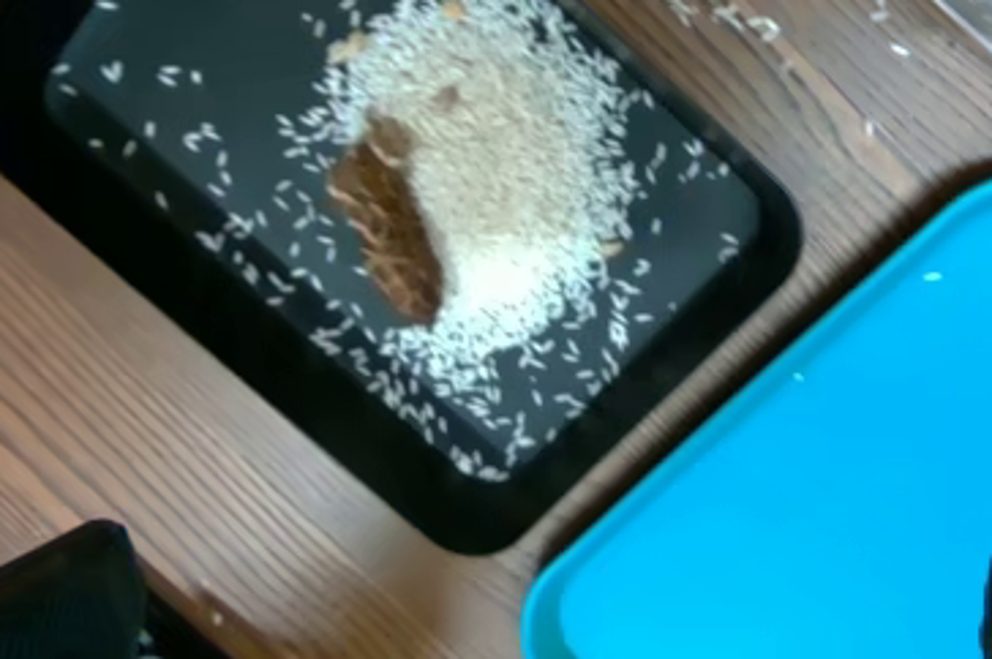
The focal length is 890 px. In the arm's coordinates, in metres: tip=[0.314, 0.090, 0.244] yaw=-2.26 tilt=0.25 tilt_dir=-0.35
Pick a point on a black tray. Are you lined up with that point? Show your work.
Black tray: at (162, 50)
Going straight down, the gripper lands at: (621, 207)
Error right in the picture ≈ -0.177 m
Error up in the picture ≈ 0.056 m
Picture right, in the arm's axes = (cos(yaw), sin(yaw)) = (cos(-2.26), sin(-2.26)) = (-0.636, -0.772)
Picture up, in the arm's axes = (-sin(yaw), cos(yaw)) = (0.772, -0.636)
Move = error right × picture right + error up × picture up = -0.177 × (-0.636, -0.772) + 0.056 × (0.772, -0.636) = (0.156, 0.101) m
New position = tip + move = (0.314, 0.090) + (0.156, 0.101) = (0.470, 0.191) m
Length of the move = √(0.156² + 0.101²) = 0.186 m
Lined up (within 0.02 m)? 0.186 ≥ 0.02, so no
